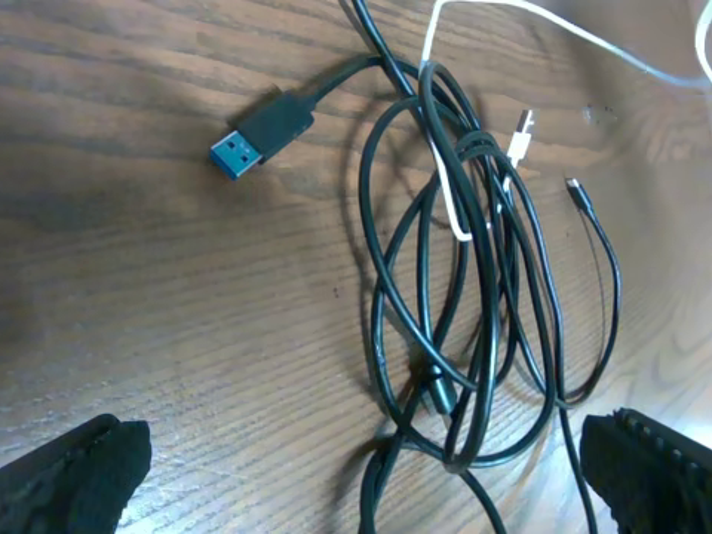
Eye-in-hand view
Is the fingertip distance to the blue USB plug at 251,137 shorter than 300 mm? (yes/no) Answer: yes
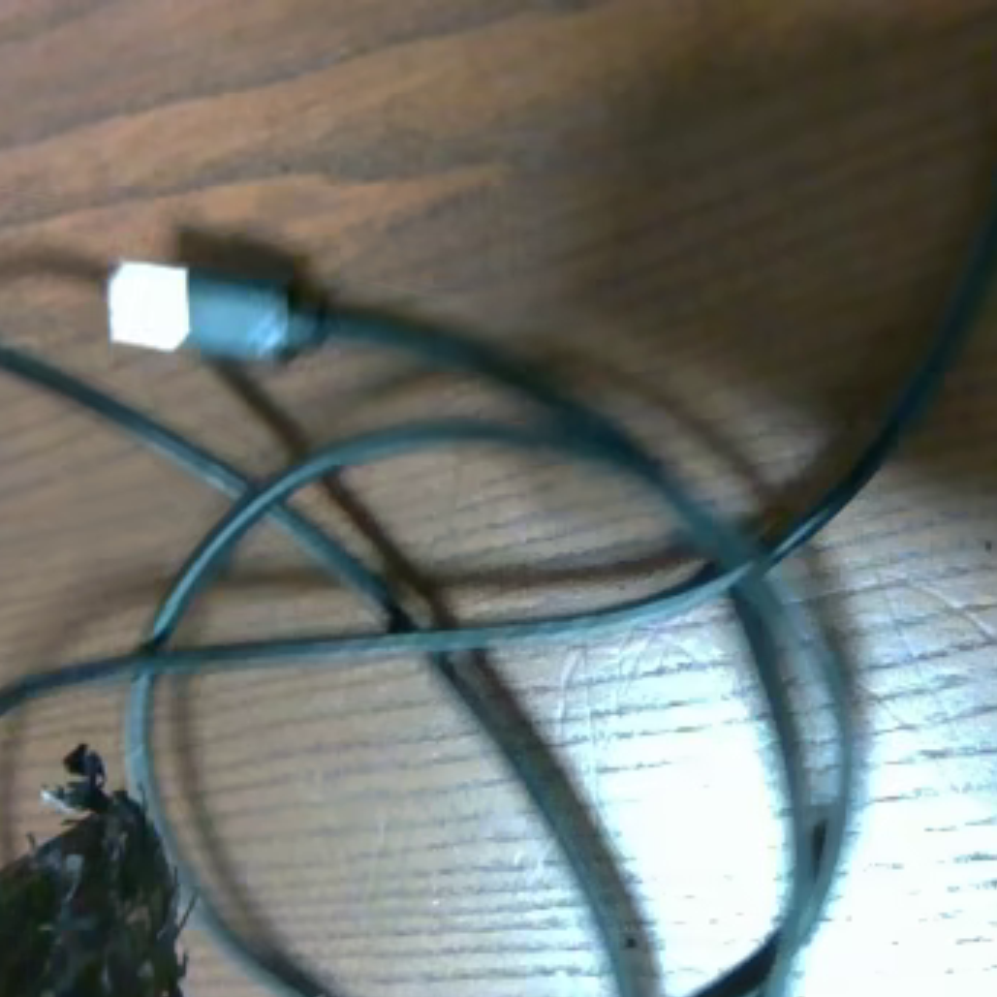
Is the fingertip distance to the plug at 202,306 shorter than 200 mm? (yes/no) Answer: yes
